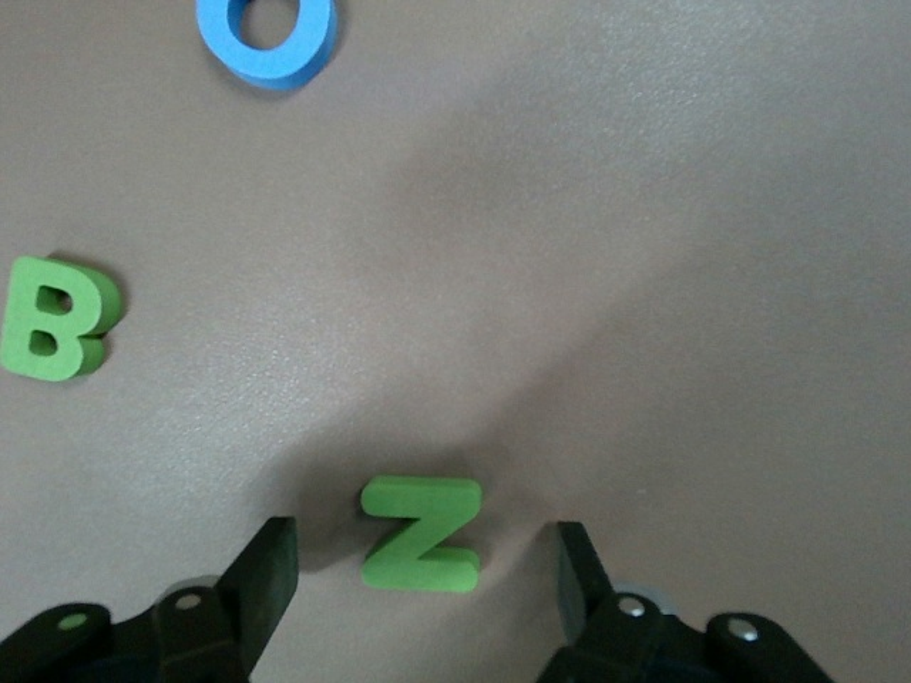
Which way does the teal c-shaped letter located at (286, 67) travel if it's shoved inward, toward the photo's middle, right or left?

right

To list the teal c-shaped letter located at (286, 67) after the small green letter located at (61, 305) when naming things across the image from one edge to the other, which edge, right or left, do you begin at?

left

